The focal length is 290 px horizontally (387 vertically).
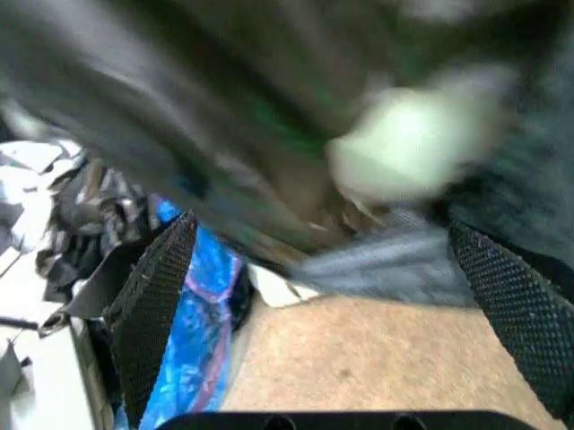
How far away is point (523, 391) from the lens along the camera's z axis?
335 millimetres
